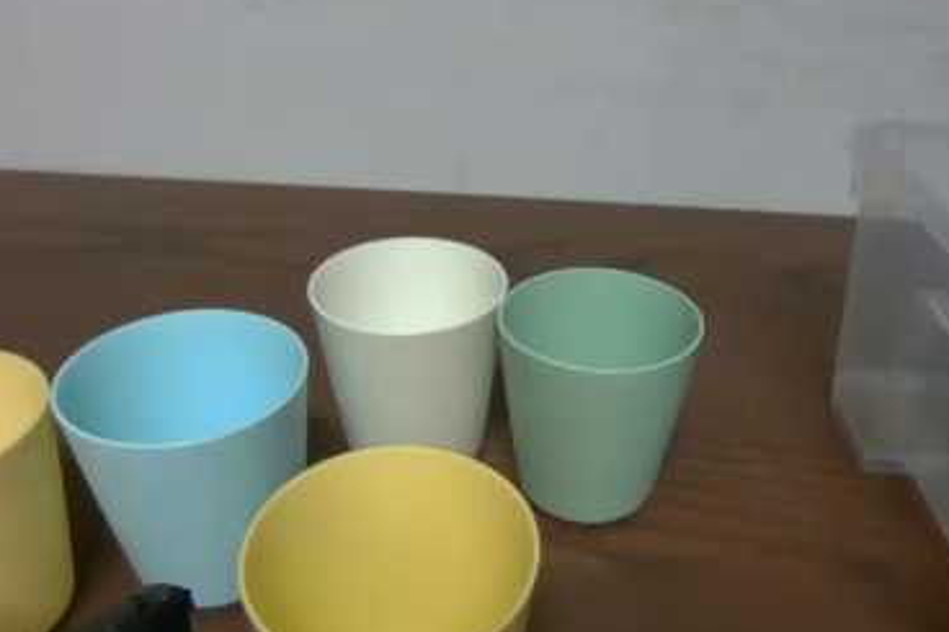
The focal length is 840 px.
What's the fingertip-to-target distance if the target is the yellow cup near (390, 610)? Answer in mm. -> Approximately 189 mm.
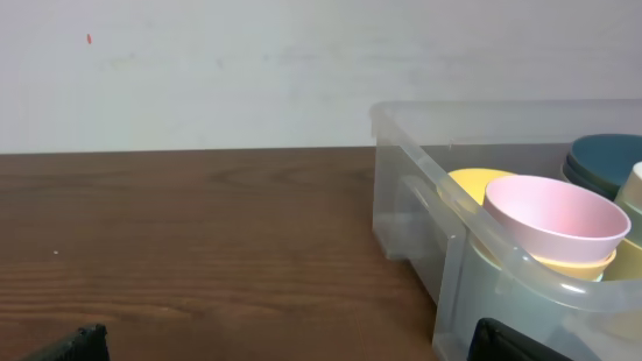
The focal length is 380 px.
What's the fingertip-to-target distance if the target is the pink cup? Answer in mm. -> Approximately 230 mm.
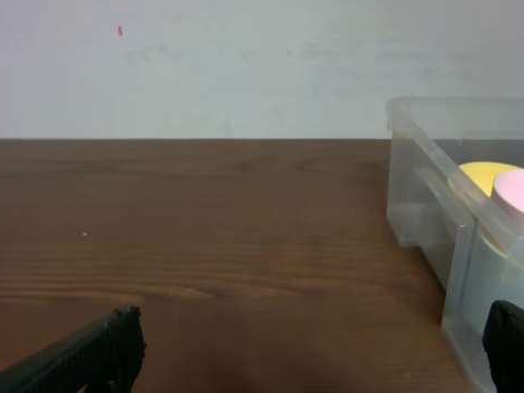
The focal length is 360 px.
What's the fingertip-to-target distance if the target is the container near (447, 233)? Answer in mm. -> Approximately 218 mm.
